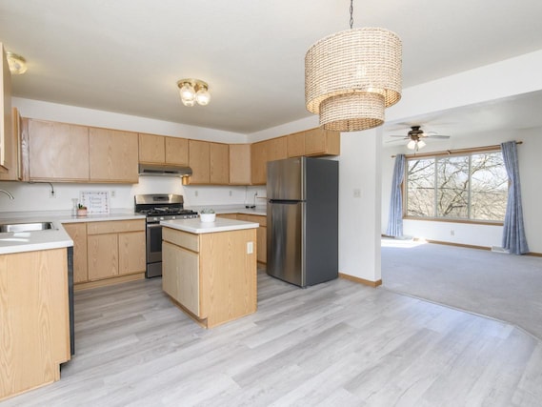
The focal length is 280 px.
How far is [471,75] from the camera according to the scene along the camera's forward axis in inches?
106

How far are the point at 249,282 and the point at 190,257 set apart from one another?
0.63 meters

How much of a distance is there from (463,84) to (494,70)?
26cm

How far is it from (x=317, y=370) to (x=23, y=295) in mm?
1888

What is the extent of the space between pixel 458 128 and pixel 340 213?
3199mm

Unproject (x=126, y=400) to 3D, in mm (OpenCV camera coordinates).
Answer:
(-829, 1130, 1605)

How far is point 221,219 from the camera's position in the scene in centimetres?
309

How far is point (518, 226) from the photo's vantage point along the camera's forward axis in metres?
5.26

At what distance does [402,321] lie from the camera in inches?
101

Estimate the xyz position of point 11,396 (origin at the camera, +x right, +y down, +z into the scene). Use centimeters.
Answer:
(-151, 113, 164)

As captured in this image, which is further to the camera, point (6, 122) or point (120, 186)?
point (120, 186)

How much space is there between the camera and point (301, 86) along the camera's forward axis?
3.16 meters

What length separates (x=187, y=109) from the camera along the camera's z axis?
4.01 m

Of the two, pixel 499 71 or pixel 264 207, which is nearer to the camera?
pixel 499 71

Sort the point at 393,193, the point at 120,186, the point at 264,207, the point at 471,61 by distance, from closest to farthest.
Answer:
the point at 471,61 < the point at 120,186 < the point at 264,207 < the point at 393,193

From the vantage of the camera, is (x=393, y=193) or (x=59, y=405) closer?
(x=59, y=405)

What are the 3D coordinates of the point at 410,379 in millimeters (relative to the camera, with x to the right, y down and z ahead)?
(898, 1137, 1784)

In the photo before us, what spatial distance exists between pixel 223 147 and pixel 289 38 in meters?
2.99

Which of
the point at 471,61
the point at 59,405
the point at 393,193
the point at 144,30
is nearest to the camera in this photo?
the point at 59,405

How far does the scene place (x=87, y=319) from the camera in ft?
8.65

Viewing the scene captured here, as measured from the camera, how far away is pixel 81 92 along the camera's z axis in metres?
3.36

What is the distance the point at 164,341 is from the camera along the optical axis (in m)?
2.25

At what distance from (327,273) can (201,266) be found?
1.94m
